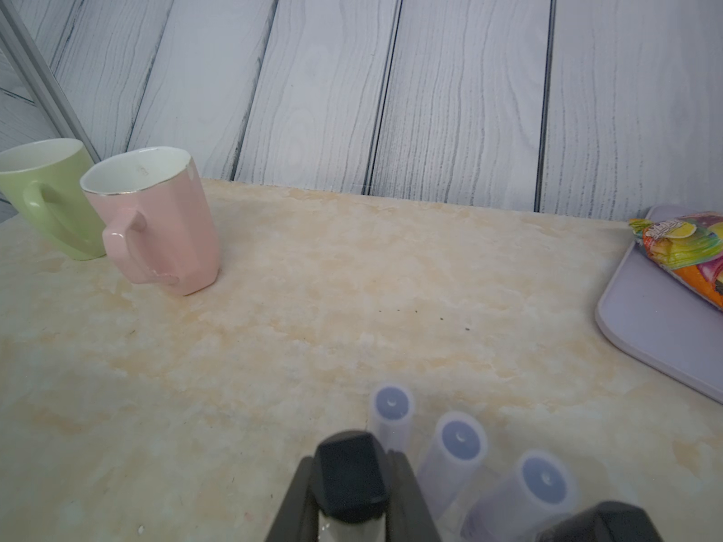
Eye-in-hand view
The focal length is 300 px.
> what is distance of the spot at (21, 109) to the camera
42.6 cm
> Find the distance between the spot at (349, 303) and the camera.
27.9 cm
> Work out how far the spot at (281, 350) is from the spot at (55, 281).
26.7 cm
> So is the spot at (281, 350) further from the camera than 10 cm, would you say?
Yes
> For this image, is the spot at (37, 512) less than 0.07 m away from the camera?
No
